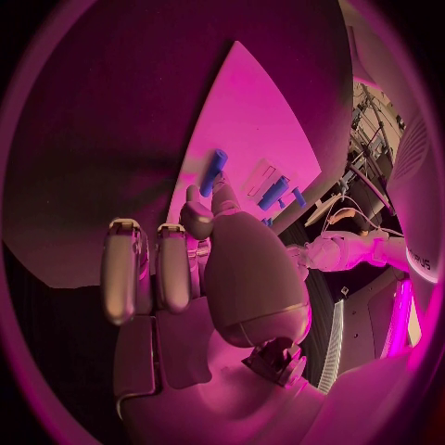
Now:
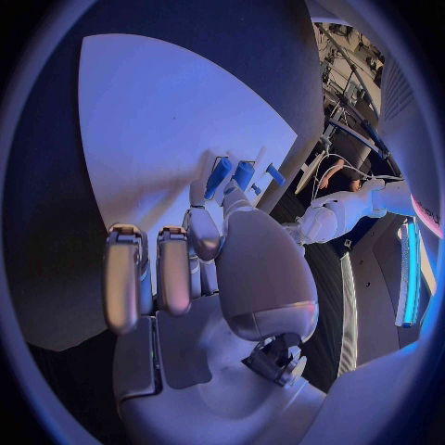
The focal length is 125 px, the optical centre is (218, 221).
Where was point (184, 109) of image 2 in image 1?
[264, 124]
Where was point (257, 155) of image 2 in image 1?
[290, 175]
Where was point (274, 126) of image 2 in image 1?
[308, 158]
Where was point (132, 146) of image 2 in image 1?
[228, 130]
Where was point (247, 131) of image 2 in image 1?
[290, 155]
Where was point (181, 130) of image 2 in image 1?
[257, 137]
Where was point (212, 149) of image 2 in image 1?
[267, 159]
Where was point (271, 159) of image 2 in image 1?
[297, 184]
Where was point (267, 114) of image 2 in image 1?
[306, 147]
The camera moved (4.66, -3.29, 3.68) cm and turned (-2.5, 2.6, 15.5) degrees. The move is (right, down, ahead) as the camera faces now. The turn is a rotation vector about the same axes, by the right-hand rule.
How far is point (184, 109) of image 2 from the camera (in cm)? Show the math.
Match in image 1: (264, 124)
Lens distortion: too large to triangulate
Depth by eye ≈ 8.0 cm
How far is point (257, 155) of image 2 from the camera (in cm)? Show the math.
Match in image 1: (290, 175)
Lens distortion: too large to triangulate
Depth by eye ≈ 19.1 cm
